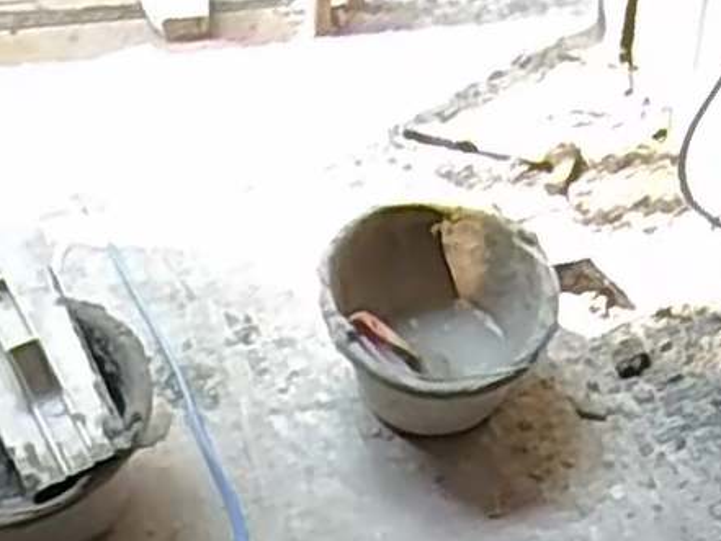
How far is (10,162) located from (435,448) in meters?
0.703

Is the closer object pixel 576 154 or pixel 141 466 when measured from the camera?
pixel 141 466

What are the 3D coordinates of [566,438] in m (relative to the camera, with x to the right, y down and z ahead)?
(0.214, 0.175, 1.257)

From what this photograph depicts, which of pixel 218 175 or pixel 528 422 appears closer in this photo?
pixel 528 422

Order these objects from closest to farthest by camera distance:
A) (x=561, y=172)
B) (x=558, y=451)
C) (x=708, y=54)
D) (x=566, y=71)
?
(x=558, y=451) → (x=708, y=54) → (x=561, y=172) → (x=566, y=71)

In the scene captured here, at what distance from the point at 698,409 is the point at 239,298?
527 millimetres

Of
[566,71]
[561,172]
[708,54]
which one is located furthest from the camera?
[566,71]

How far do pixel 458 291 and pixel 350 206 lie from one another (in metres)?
0.237

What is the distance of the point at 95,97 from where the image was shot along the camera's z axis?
1714 mm

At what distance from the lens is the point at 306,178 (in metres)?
1.563

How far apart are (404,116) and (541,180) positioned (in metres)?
0.218

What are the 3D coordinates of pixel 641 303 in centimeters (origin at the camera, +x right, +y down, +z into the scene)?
(32.3, 3.8, 140.1)

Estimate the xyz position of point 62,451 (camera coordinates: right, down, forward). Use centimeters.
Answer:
(-25.4, 15.5, 104.3)

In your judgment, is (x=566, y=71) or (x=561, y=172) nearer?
(x=561, y=172)

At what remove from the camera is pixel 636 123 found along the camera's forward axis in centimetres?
156.8

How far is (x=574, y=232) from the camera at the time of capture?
4.810ft

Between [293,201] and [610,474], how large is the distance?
1.770 feet

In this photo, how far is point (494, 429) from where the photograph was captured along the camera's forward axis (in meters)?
1.260

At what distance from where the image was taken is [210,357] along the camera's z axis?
1.354 m

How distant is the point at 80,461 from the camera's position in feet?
3.404

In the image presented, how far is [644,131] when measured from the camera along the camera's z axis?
1547 millimetres

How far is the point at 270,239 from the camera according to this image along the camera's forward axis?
1476 mm

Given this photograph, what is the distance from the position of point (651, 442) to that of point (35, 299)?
0.632 m
